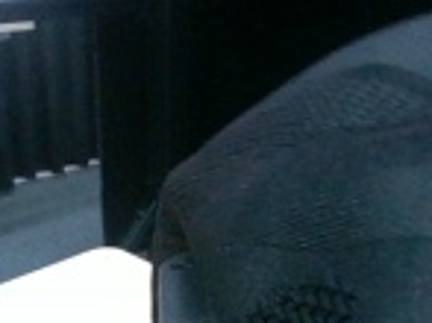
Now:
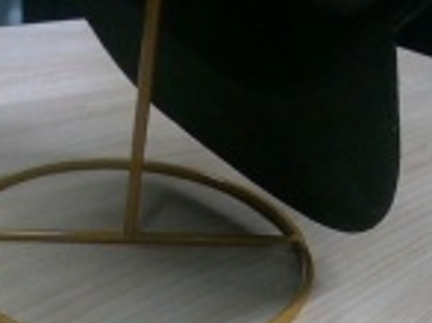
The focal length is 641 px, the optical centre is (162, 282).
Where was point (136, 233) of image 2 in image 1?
out of view
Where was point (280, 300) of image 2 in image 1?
out of view
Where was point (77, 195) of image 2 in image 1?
out of view
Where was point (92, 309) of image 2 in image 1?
out of view
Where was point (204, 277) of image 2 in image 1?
out of view
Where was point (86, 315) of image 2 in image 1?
out of view
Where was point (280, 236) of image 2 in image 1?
out of view
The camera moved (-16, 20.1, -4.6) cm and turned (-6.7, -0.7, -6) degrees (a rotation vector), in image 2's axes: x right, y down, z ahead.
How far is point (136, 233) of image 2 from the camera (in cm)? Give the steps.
In image 1: out of view, so can't triangulate
Depth by eye ~ 28.2 cm
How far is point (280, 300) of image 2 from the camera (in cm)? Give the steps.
In image 1: out of view, so can't triangulate
Depth by eye ~ 25.8 cm
